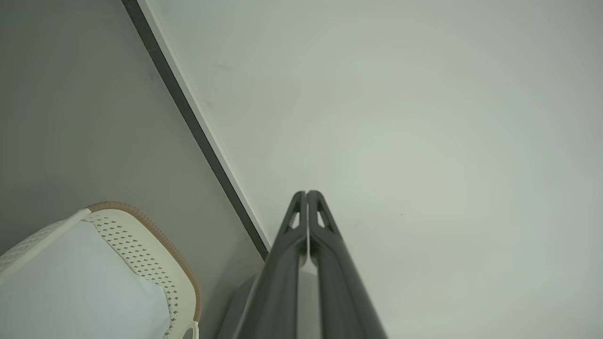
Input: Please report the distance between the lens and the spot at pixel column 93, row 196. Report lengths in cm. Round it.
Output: 44 cm.
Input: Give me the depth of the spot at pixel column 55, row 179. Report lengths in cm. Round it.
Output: 38 cm.
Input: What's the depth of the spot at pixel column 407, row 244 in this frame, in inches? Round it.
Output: 34 in.
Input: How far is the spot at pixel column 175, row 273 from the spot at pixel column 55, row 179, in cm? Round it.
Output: 27 cm.
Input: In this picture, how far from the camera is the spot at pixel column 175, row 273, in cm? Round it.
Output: 44 cm.
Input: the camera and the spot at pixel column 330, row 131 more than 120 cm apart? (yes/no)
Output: No.
